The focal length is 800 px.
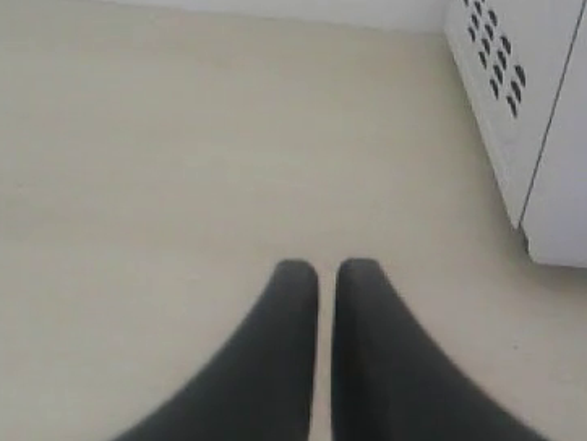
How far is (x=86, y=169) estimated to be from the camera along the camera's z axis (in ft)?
1.475

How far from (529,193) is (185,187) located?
18.3cm

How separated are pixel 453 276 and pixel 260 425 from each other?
1.081 feet

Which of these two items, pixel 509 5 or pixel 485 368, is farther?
pixel 509 5

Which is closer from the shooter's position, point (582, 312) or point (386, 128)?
point (582, 312)

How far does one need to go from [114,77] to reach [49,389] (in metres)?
0.267

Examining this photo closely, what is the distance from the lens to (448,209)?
437 mm

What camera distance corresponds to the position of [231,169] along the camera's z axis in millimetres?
457

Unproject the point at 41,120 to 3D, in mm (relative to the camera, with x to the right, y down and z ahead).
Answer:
(-151, -60, 487)

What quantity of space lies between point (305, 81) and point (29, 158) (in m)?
0.192

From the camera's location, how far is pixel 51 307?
363 mm

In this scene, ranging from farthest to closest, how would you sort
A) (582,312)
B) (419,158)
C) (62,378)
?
1. (419,158)
2. (582,312)
3. (62,378)

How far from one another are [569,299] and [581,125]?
91 millimetres

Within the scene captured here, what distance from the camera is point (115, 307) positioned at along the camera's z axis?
36.5 cm

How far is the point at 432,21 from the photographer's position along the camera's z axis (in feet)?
2.041

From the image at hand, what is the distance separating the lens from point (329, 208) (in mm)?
432

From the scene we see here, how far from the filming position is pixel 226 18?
62.9 centimetres

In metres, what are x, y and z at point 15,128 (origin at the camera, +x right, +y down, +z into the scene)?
(-0.163, -0.055, 0.479)

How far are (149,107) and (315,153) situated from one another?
4.46 inches

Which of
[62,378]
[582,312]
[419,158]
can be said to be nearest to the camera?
[62,378]

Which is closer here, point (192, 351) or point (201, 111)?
point (192, 351)

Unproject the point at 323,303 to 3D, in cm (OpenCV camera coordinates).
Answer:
(0.4, 1.0, 10.0)

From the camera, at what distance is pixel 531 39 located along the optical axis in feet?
1.277
